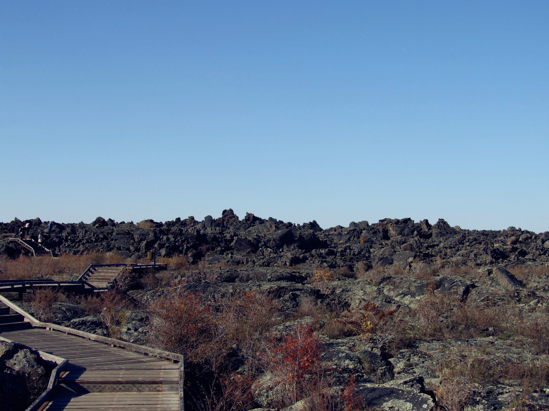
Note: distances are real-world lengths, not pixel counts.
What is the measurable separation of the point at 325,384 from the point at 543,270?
18.4 metres

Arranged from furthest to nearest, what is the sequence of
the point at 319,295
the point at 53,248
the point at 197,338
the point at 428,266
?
the point at 53,248
the point at 428,266
the point at 319,295
the point at 197,338

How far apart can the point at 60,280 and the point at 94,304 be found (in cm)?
654

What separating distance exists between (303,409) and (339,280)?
16395 millimetres

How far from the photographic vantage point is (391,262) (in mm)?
29438

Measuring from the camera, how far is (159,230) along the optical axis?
36.4 m

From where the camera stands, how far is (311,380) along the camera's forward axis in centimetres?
958

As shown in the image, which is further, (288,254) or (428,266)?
(288,254)

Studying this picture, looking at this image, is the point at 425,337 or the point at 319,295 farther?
the point at 319,295

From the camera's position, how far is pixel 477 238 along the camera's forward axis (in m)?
33.7

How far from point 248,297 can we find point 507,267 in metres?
15.5

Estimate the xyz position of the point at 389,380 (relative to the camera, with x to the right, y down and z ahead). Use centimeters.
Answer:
(260, 398, 1016)

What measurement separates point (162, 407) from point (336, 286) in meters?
15.4

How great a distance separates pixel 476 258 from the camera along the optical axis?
2666 centimetres

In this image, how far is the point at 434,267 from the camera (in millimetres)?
24875

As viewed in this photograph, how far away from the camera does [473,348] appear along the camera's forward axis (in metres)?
11.7

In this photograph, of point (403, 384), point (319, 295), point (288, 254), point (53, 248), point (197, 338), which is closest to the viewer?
point (403, 384)

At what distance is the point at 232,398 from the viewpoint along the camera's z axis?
9422 mm

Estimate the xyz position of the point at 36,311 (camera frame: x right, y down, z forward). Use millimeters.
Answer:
(-8744, 3898, 16438)

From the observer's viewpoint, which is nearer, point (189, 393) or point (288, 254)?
point (189, 393)

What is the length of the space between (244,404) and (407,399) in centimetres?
338

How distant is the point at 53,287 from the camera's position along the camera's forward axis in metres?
21.6

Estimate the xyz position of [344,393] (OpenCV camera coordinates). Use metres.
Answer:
(1.31, 3.55, 8.44)
